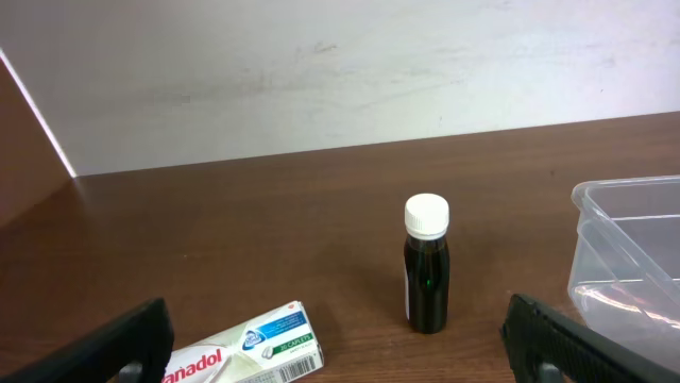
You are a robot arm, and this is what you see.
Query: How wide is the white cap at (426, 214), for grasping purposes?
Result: Close to 1 in.
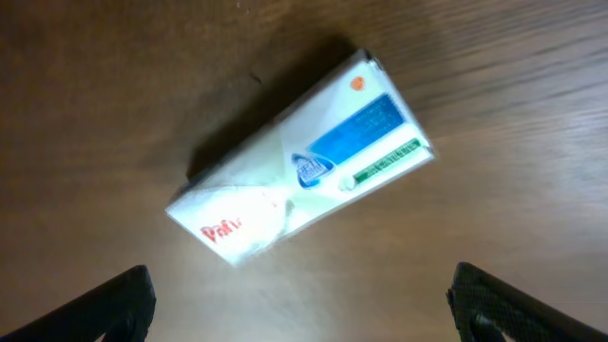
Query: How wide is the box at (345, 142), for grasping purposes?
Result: Close to 2 in.
